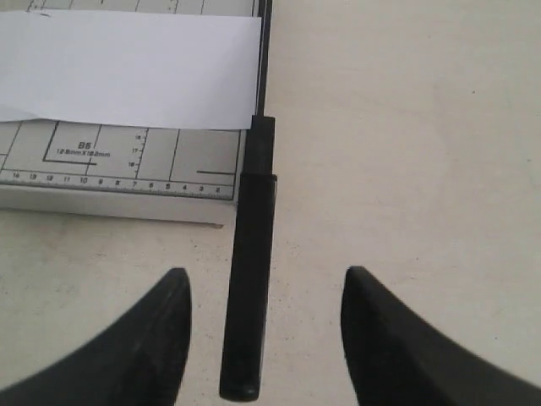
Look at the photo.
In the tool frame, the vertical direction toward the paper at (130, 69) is up.
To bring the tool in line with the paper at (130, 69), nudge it left.
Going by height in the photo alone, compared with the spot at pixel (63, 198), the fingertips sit lower.
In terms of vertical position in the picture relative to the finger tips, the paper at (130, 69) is further up.
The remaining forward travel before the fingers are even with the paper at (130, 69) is 0.206 m.
